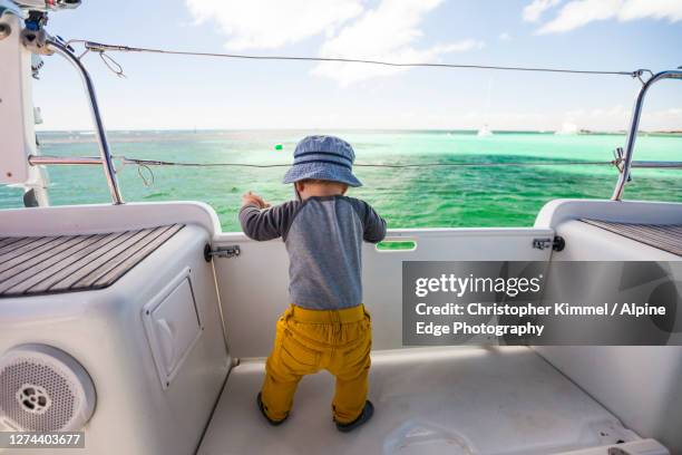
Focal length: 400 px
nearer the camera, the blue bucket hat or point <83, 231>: blue bucket hat
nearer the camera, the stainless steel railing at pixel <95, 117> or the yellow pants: yellow pants
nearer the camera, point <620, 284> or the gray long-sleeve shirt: gray long-sleeve shirt
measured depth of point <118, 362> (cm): 84
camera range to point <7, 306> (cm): 80
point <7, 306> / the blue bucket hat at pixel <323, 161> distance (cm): 75
